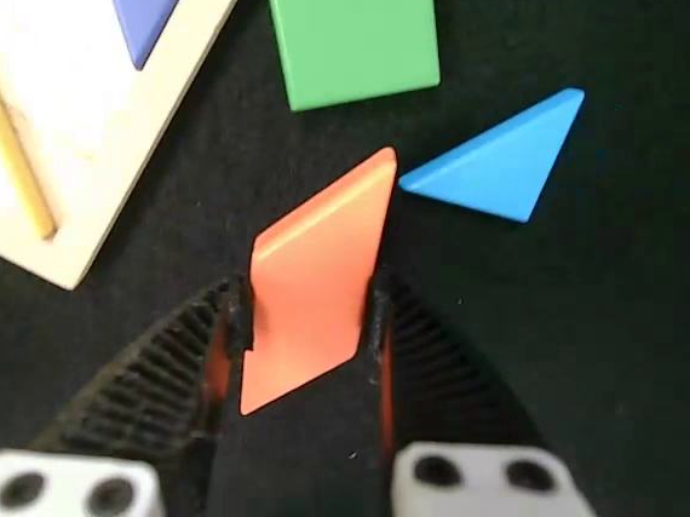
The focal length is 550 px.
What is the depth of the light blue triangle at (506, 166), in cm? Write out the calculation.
Actual size ~ 2.4 cm
Endpoints: (487, 131), (531, 213)
Size in the image = sqrt((531 - 487)**2 + (213 - 131)**2) = 93 px
Distance = focal length * actual size / size in the image = 550 * 2.4 / 93 = 14.2 cm
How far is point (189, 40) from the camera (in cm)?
12.5
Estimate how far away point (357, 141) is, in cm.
14.1
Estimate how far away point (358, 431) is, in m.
0.173
